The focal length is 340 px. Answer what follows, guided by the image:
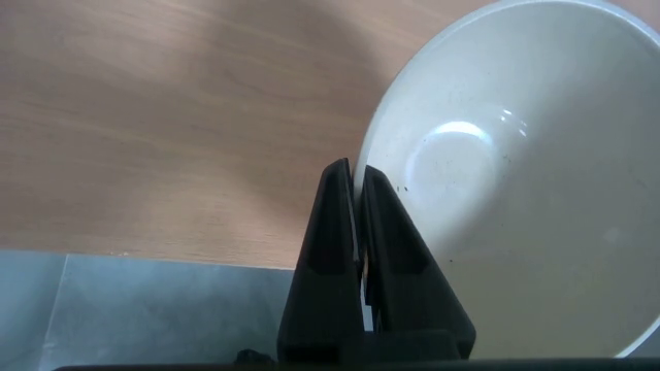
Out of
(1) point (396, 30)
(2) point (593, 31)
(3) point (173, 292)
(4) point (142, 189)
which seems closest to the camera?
(2) point (593, 31)

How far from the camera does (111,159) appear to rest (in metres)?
0.16

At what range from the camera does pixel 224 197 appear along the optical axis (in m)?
0.18

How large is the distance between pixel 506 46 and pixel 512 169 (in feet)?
0.21

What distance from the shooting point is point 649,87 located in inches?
4.88

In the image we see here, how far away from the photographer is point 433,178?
0.16m

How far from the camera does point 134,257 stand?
158 millimetres

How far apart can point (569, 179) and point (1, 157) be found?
0.843 feet

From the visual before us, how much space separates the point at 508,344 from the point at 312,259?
0.11m

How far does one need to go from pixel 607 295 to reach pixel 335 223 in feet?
0.44

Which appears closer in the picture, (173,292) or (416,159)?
(416,159)

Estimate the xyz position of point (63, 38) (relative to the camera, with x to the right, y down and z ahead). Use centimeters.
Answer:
(-13.3, -7.6, 16.6)

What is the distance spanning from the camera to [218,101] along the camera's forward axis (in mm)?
192

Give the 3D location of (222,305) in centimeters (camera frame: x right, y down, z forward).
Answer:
(-28.7, 31.1, 89.4)

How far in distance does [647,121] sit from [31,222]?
258 millimetres

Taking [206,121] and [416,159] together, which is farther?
[206,121]

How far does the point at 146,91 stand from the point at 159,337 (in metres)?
0.84

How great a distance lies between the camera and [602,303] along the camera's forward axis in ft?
0.46

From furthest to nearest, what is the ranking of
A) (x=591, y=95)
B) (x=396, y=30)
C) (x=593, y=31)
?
(x=396, y=30) → (x=591, y=95) → (x=593, y=31)

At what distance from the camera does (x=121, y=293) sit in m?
0.80

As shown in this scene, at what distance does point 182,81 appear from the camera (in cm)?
18.6

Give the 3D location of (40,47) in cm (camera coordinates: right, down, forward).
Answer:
(-14.0, -6.9, 16.1)

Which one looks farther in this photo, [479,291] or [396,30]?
[396,30]
